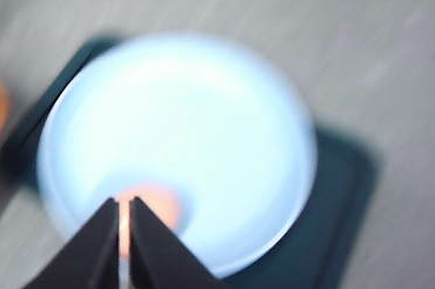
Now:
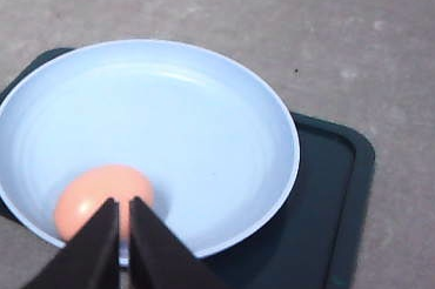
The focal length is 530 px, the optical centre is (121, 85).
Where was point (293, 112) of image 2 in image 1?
[316, 118]
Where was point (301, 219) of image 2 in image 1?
[306, 230]
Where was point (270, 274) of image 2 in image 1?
[273, 280]
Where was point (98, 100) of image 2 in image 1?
[136, 99]
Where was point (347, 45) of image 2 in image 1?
[380, 39]
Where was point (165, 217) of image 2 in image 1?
[189, 223]
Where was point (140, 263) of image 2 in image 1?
on the gripper
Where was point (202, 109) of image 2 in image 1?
[230, 114]
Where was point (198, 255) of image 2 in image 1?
[212, 270]
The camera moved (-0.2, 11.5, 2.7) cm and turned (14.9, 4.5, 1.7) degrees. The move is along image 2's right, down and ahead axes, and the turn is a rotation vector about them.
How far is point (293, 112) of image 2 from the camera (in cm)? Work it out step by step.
In image 1: (316, 118)
Lens distortion: small
Without the rotation = (316, 118) rotated by (-14.9, -4.5, -1.7) degrees = (281, 254)
Parallax in y = 254 - 112 = 142 px
Pixels from centre = 254 - 85 = 169 px
Depth = (focal length * move down - pixels from centre * move ahead) / parallax = (530 * 11.5 - 169 * 2.7) / 142 = (6095 - 456.3) / 142 = 5638.7 / 142 = 39.7 cm
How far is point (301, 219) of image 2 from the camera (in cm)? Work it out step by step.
In image 1: (306, 230)
Lens distortion: small
Without the rotation = (306, 230) rotated by (-14.9, -4.5, -1.7) degrees = (285, 381)
Parallax in y = 381 - 219 = 162 px
Pixels from centre = 381 - 85 = 296 px
Depth = (focal length * move down - pixels from centre * move ahead) / parallax = (530 * 11.5 - 296 * 2.7) / 162 = (6095 - 799.2) / 162 = 5295.8 / 162 = 32.7 cm
